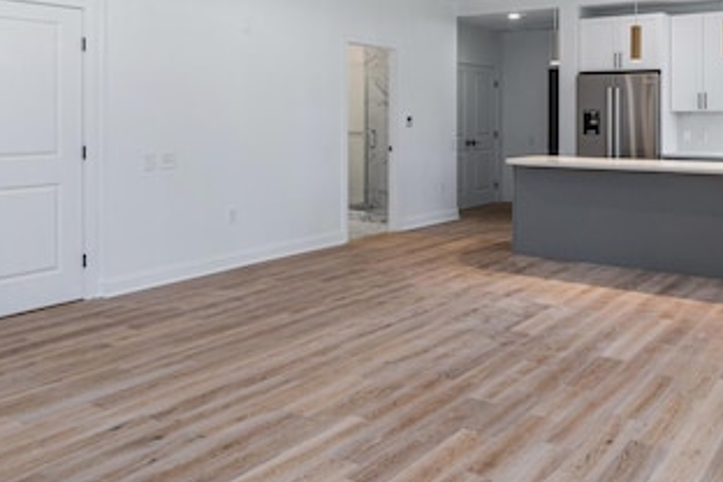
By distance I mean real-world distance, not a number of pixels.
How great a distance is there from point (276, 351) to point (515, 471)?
1816 mm

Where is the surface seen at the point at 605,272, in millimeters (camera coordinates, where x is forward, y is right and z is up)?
(6142, 2073, -251)

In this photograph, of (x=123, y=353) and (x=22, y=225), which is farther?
(x=22, y=225)

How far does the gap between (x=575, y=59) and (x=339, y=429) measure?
20.7 ft

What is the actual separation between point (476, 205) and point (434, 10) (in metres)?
3.27

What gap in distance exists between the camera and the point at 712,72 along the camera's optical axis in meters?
7.46

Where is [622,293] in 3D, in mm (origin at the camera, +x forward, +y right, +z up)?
(5413, 1944, -375)

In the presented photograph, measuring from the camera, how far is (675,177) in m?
5.92

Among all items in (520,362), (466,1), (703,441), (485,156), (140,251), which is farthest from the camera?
(485,156)

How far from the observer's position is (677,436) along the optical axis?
3.07 m

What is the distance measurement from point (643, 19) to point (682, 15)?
1.60ft

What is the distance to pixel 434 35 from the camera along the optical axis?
8.71 m

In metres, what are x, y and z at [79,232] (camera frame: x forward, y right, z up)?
(5.52, -2.03, 0.09)

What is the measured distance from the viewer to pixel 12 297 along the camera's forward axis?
5.22 meters

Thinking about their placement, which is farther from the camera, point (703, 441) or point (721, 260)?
point (721, 260)

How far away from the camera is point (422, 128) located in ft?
28.5

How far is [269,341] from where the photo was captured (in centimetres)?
448

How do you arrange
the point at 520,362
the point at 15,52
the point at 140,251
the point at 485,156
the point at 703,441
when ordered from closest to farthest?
the point at 703,441, the point at 520,362, the point at 15,52, the point at 140,251, the point at 485,156

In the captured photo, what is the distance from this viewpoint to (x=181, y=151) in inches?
239

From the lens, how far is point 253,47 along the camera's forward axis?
21.5ft

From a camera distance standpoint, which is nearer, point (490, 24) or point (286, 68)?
point (286, 68)

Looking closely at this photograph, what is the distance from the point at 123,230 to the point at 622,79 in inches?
214

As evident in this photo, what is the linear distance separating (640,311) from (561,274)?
1.23 metres
